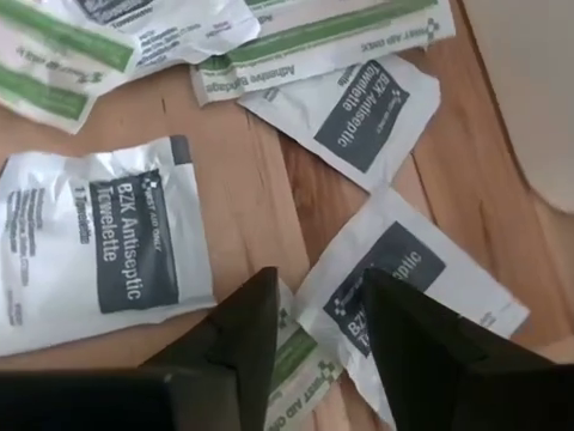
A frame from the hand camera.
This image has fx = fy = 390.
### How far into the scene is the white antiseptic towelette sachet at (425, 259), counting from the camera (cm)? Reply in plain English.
The depth of the white antiseptic towelette sachet at (425, 259) is 12.1 cm.

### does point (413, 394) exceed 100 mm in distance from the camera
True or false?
False

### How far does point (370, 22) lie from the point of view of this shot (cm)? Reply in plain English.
Point (370, 22) has a depth from the camera of 12.4 cm.

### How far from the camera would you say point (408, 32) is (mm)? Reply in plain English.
The distance from the camera to point (408, 32) is 124 mm.

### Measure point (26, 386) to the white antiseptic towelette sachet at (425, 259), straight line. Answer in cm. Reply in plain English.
Taking depth into account, point (26, 386) and the white antiseptic towelette sachet at (425, 259) are 11.0 cm apart.

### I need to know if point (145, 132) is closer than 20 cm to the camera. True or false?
True

